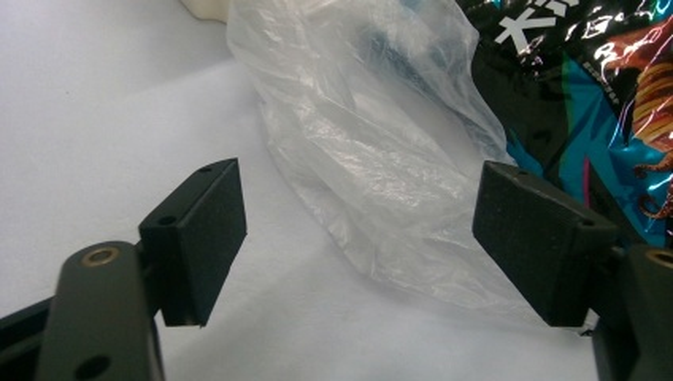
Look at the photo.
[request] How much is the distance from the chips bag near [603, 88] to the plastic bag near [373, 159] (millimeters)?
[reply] About 103 millimeters
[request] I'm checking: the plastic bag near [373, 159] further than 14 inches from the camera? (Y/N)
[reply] N
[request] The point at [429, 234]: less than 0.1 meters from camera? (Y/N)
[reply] N
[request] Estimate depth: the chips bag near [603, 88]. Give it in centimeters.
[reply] About 14.4 centimeters
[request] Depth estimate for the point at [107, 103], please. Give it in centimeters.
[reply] About 18.5 centimeters
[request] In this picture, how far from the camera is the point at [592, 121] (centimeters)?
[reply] About 14.8 centimeters
